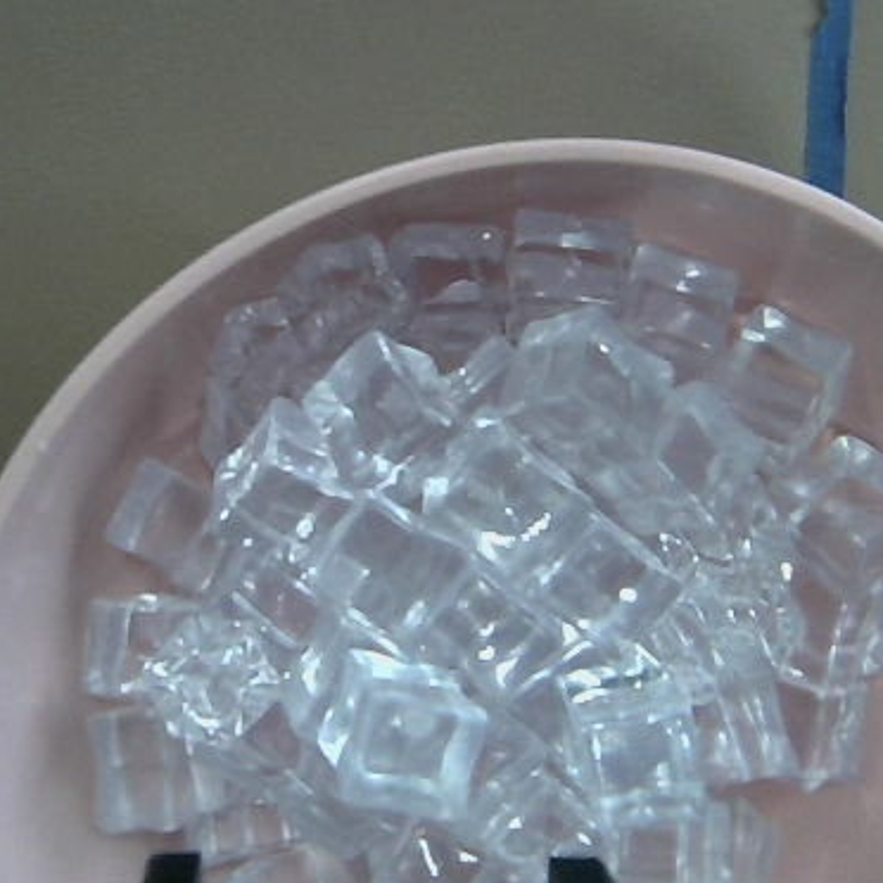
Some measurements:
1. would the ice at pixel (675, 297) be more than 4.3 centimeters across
no
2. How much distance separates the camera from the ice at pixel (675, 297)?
21.2 centimeters
